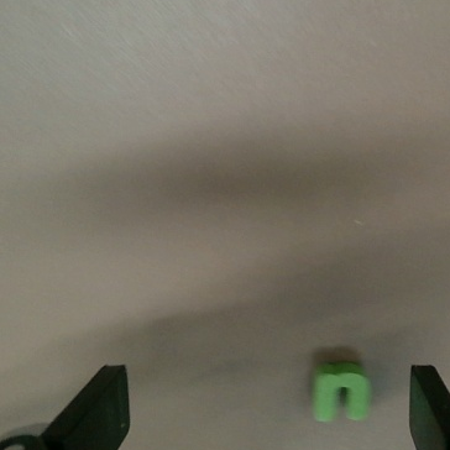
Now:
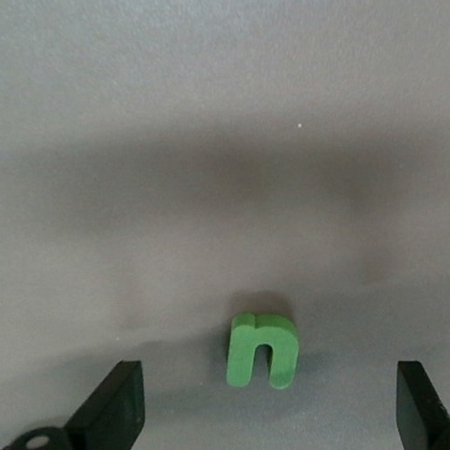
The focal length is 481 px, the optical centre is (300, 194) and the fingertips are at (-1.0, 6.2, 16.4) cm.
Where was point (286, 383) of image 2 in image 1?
[360, 416]
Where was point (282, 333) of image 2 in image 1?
[356, 377]
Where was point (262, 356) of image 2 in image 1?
[338, 394]
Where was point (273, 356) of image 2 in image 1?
[349, 395]
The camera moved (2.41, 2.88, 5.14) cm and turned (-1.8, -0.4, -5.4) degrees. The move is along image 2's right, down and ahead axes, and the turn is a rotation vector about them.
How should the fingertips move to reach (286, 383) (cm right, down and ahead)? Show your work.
Match in image 1: (360, 416)
Lens distortion: small
With the camera's turn undone = (360, 416) rotated by (1.8, 0.4, 5.4) degrees = (342, 403)
Shift in x = 342 − 286 = 56 px
Pixels from centre = 342 − 300 = 42 px
Depth = (focal length × move right − pixels from centre × move ahead) / shift = (481 × 2.41 − 42 × 5.14) / 56 = (1159.21 − 215.88) / 56 = 943.33 / 56 = 16.8 cm
Right of the camera = (x − centre x) × depth / focal length = (286 − 300) × 16.8 / 481 = -0.5 cm
Down from the camera = (y − centre y) × depth / focal length = (383 − 194) × 16.8 / 481 = 6.6 cm
From the fingertips = (right, down, depth) − fingertips = (-0.5, 6.6, 16.8) − (-1.0, 6.2, 16.4) = (0.5, 0.4, 0.4) cm
Between the fingers? yes
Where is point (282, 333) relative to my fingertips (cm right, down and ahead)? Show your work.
Match in image 1: (356, 377)
Lens distortion: small
With the camera's turn undone = (356, 377) rotated by (1.8, 0.4, 5.4) degrees = (342, 365)
Shift in x = 342 − 282 = 60 px
Pixels from centre = 342 − 300 = 42 px
Depth = (focal length × move right − pixels from centre × move ahead) / shift = (481 × 2.41 − 42 × 5.14) / 60 = (1159.21 − 215.88) / 60 = 943.33 / 60 = 15.7 cm
Right of the camera = (x − centre x) × depth / focal length = (282 − 300) × 15.7 / 481 = -0.6 cm
Down from the camera = (y − centre y) × depth / focal length = (333 − 194) × 15.7 / 481 = 4.5 cm
From the fingertips = (right, down, depth) − fingertips = (-0.6, 4.5, 15.7) − (-1.0, 6.2, 16.4) = (0.4, -1.7, -0.7) cm
Between the fingers? maybe
